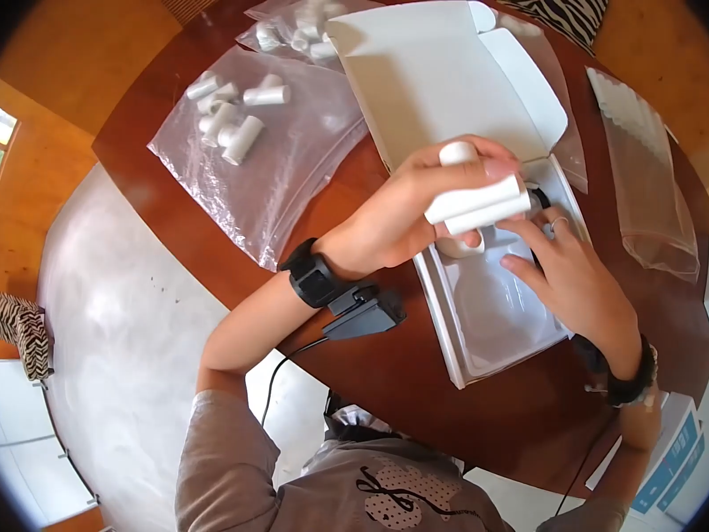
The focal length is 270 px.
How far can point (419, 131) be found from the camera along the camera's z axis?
22.0 cm

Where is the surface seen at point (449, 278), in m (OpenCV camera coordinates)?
(0.078, 0.010, 0.215)

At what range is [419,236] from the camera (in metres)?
0.196

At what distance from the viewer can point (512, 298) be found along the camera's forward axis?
0.791 ft

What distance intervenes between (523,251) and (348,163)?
0.657 feet

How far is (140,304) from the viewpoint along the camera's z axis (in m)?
1.182

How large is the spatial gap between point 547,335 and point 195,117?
1.685 ft

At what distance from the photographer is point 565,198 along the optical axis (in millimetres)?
204

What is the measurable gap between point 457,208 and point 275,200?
7.72 inches

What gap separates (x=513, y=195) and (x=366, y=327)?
0.470ft

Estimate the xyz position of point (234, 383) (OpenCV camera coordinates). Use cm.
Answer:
(-12.0, 11.6, 23.4)

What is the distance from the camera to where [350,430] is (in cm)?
37.7

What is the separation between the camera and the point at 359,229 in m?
0.171

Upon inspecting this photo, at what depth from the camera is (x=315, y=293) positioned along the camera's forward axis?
0.642ft

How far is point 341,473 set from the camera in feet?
0.638

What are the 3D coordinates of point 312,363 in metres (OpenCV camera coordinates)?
(-0.045, 0.102, 0.270)
